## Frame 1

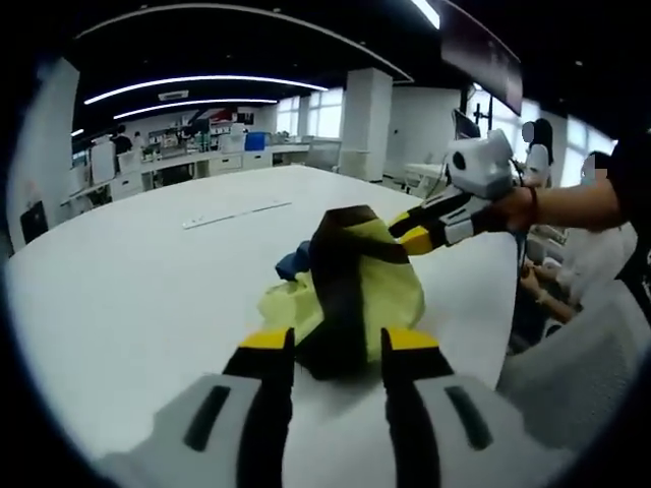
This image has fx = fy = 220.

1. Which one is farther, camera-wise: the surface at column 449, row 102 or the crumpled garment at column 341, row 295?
The surface at column 449, row 102.
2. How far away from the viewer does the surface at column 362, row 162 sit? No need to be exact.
Approx. 391 centimetres.
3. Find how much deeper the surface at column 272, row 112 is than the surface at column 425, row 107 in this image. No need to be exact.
Approx. 216 centimetres.
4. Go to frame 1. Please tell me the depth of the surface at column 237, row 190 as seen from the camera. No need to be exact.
Approx. 68 centimetres.
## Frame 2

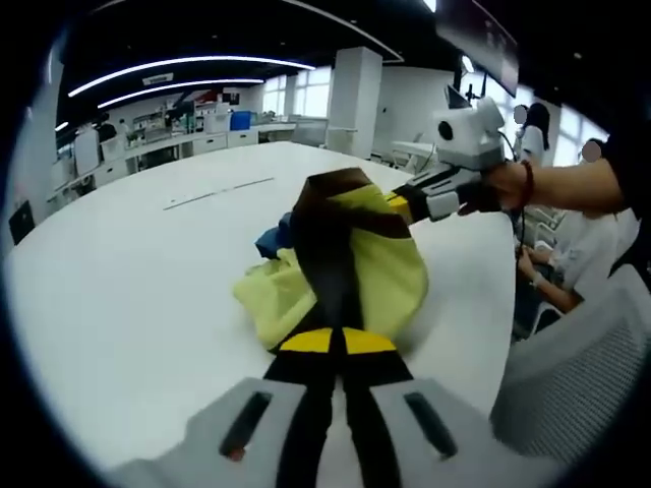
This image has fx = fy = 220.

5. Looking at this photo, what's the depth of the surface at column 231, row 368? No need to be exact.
Approx. 13 centimetres.
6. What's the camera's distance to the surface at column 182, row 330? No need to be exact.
Approx. 15 centimetres.
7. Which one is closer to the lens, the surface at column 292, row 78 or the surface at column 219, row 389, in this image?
The surface at column 219, row 389.
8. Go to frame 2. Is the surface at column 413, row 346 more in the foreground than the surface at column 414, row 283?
No.
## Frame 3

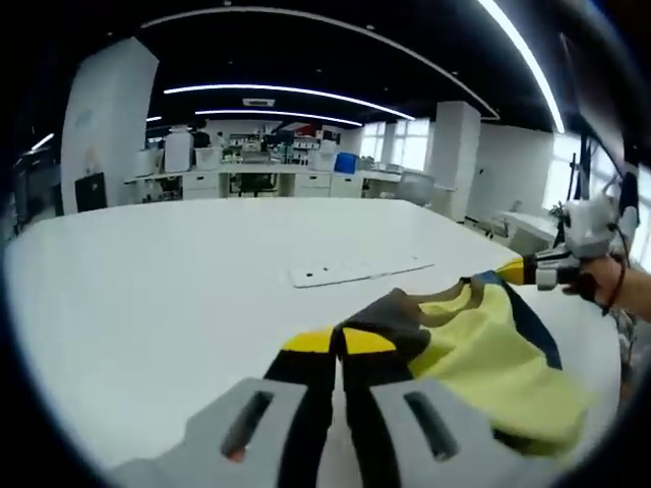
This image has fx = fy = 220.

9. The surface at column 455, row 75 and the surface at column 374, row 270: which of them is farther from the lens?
The surface at column 455, row 75.
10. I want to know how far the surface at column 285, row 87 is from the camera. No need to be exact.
Approx. 367 centimetres.
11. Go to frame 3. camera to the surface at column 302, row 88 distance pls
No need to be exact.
Approx. 379 centimetres.
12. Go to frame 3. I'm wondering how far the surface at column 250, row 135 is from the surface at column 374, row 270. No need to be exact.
Approx. 567 centimetres.
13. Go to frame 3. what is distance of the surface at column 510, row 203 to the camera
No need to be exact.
Approx. 319 centimetres.
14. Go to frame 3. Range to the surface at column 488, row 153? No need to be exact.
Approx. 347 centimetres.
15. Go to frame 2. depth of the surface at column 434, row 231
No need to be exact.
Approx. 36 centimetres.
